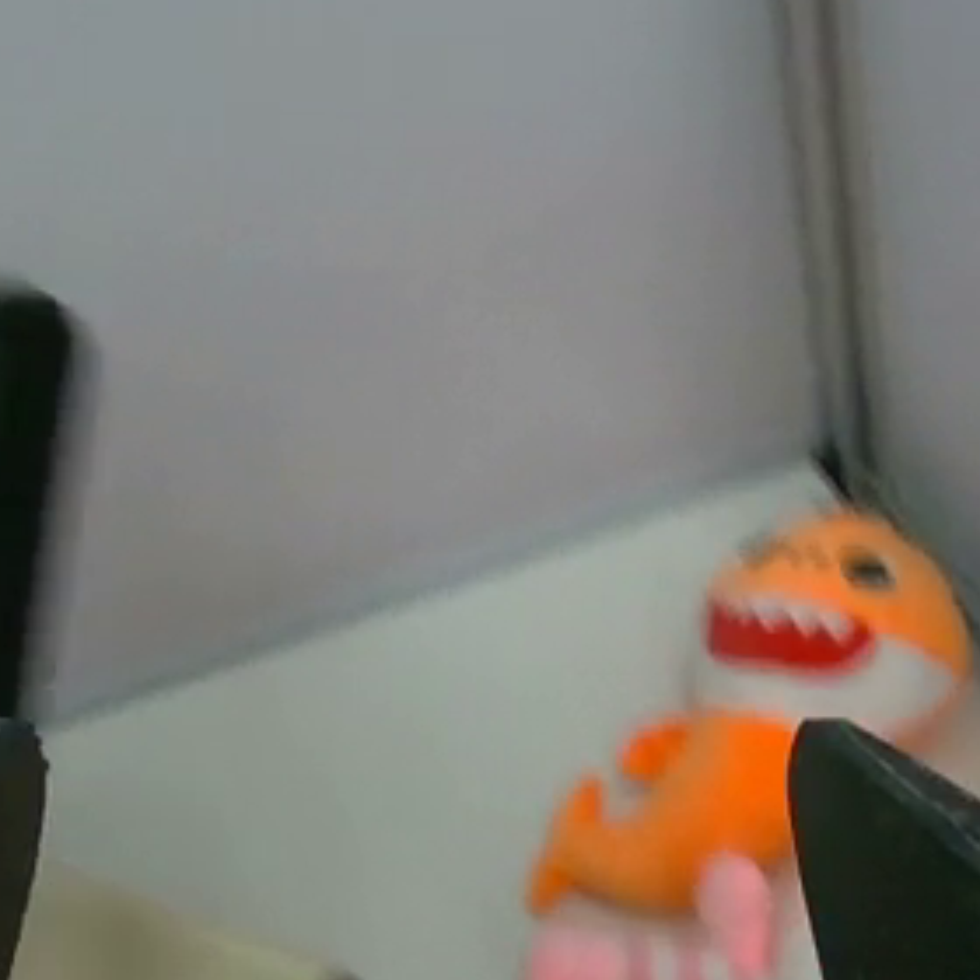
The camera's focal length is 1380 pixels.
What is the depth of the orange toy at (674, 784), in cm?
59.4
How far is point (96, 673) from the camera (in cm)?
79.8
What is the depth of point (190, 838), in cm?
69.3
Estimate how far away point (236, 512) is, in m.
0.757
